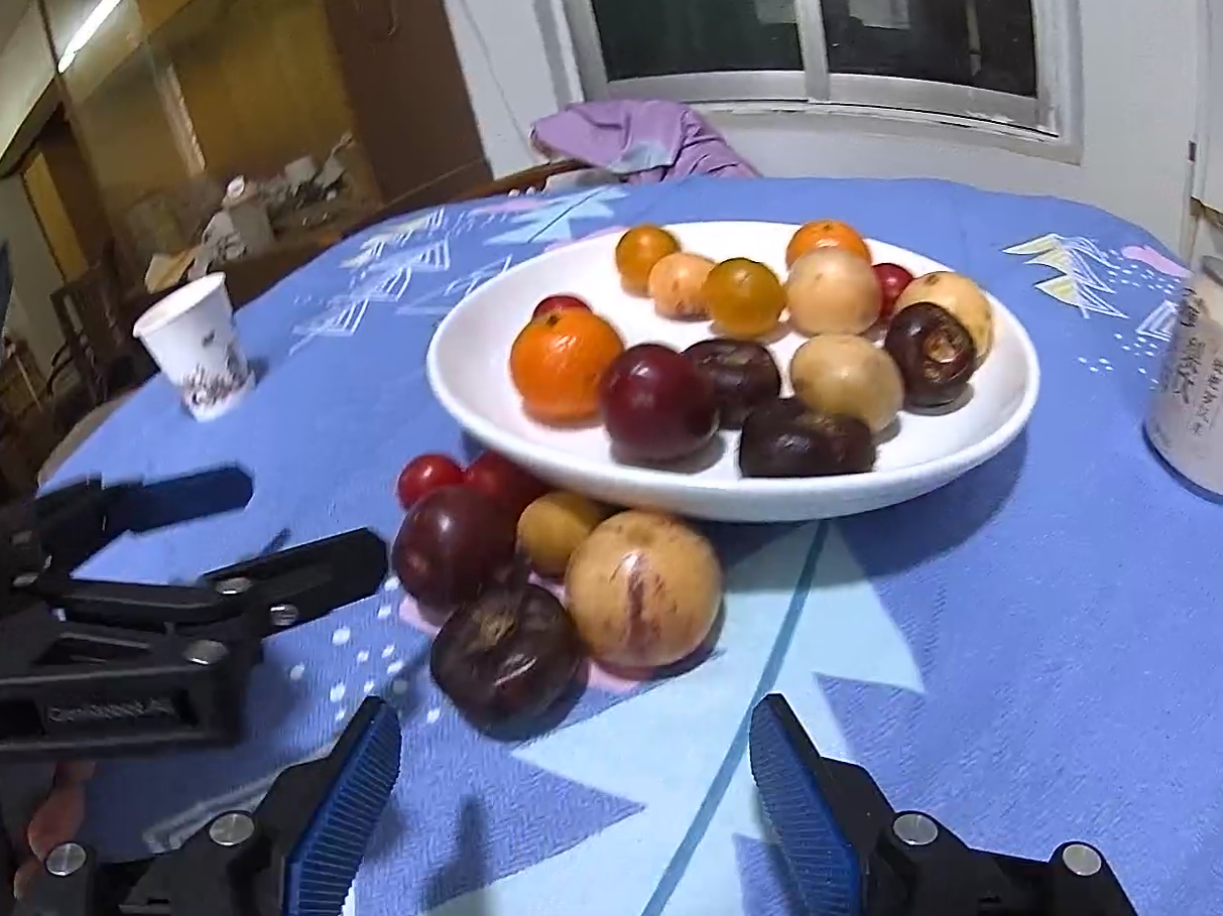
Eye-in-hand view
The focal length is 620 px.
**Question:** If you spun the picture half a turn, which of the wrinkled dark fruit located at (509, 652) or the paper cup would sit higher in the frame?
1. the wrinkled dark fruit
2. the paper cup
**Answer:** 1

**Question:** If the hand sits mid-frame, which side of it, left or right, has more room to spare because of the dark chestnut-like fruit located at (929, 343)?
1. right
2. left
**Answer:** 2

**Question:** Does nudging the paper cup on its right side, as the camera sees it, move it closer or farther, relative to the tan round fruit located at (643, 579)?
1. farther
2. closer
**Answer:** 1

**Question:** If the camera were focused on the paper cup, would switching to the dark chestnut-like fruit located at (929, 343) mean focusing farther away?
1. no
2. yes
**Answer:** 1

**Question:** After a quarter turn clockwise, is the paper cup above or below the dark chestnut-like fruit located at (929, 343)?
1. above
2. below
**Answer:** 1

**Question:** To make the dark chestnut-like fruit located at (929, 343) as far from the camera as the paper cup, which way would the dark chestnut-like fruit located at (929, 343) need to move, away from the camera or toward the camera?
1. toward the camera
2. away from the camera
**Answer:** 2

